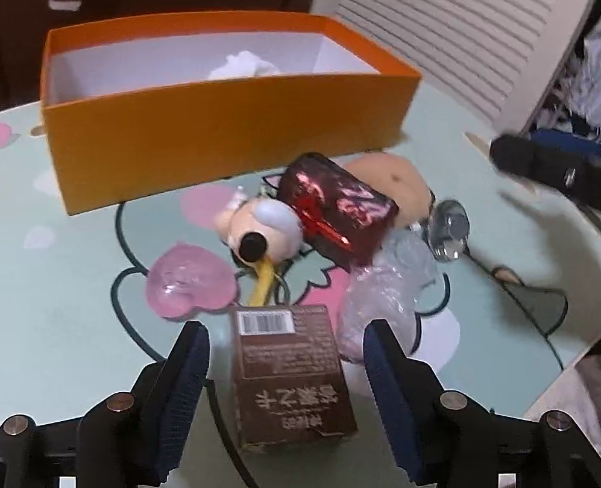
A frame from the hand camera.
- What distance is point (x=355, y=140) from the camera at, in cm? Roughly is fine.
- 25 cm
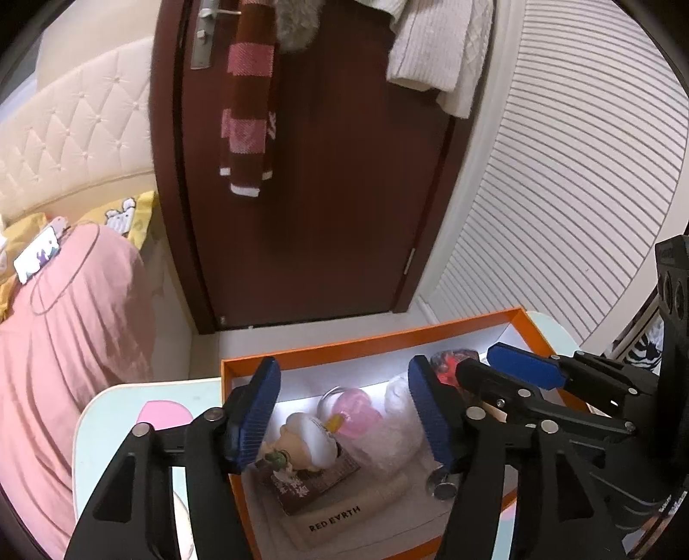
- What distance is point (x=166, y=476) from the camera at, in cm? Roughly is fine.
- 5 cm
